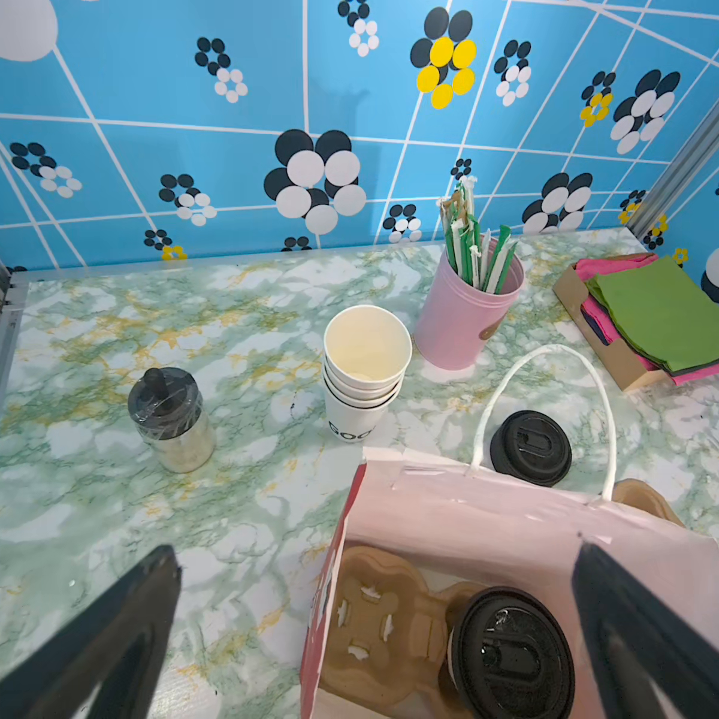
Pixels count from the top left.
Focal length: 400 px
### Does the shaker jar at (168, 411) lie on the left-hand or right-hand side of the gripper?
From what I can see, left.

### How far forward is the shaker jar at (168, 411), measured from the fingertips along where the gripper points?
About 9.7 inches.

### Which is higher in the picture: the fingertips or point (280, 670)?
In the picture, the fingertips appear higher than point (280, 670).

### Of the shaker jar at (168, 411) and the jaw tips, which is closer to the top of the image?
The shaker jar at (168, 411) is closer to the top edge than the jaw tips.

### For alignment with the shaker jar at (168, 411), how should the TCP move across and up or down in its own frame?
You'd move 7.4 inches to the left and 5.6 inches down.

